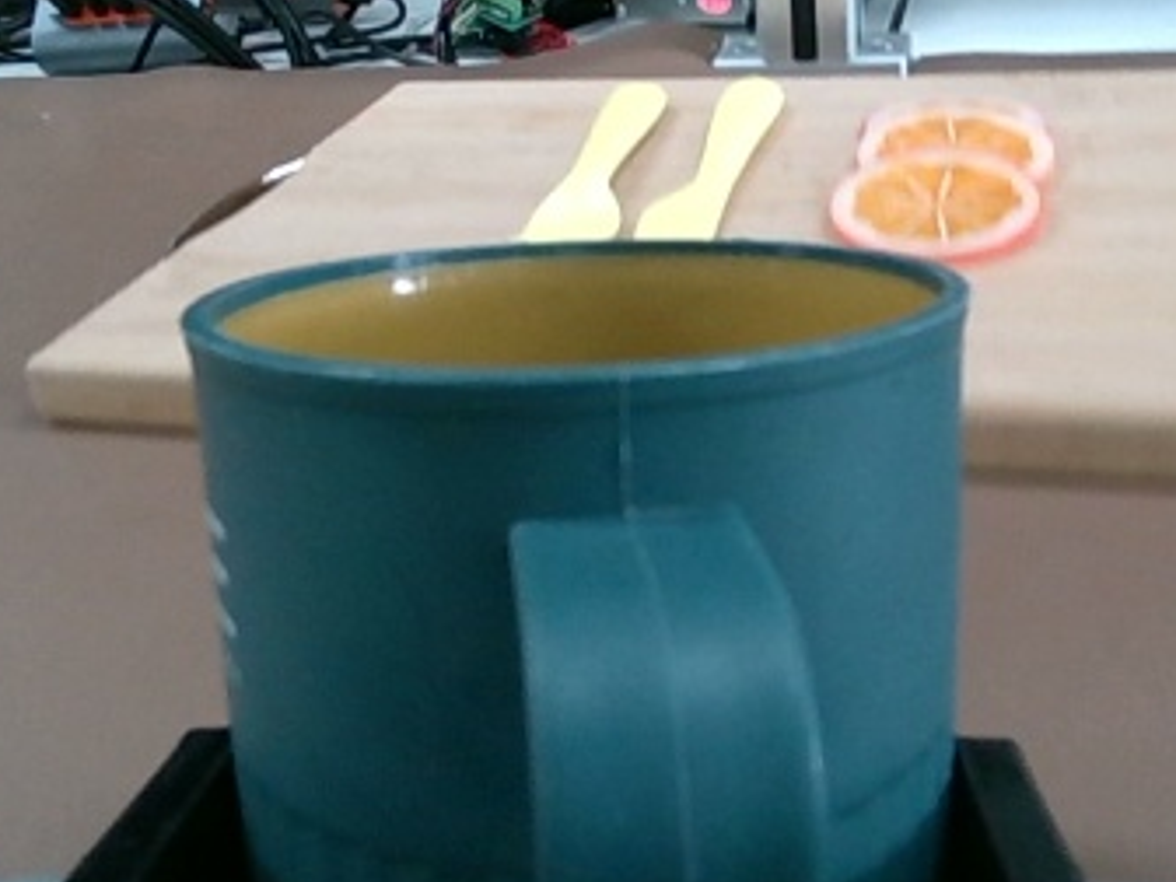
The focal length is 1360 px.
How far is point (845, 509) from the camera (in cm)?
10.7
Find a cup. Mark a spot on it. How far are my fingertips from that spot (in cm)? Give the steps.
Where the fingertips would meet: pixel (601, 832), depth ≈ 16.4 cm
Cup: pixel (586, 523), depth ≈ 9.9 cm
Forward = object depth - fingertip depth = 9.9 - 16.4 = -6.5 cm
Right of the fingertips ≈ 0.3 cm
Down from the fingertips ≈ -4.7 cm
Distance = √(forward² + right² + down²) = √((-6.5)² + 0.3² + (-4.7)²) = 8.0 cm
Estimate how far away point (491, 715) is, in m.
0.102
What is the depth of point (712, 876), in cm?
8.9
